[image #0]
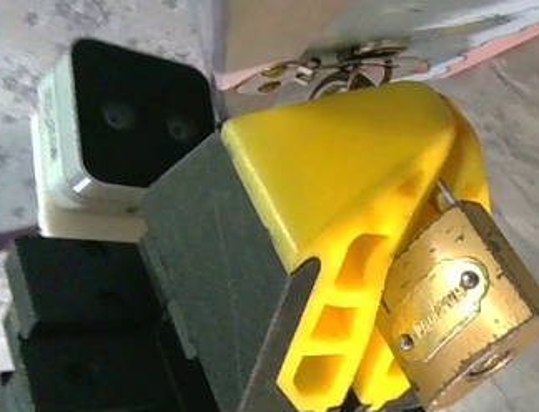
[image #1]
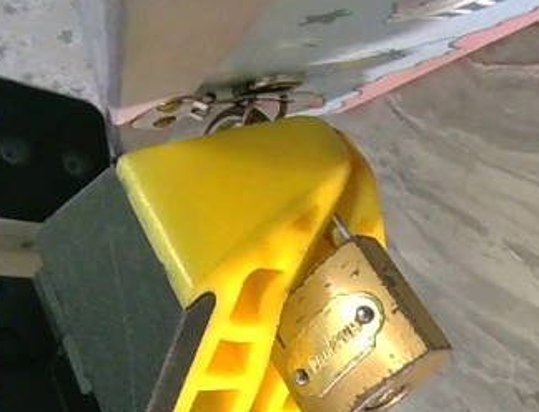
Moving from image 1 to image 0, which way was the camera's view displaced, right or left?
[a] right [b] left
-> b
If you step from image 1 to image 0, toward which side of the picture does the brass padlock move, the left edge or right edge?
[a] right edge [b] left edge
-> a
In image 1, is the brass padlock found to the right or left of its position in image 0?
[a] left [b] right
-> a
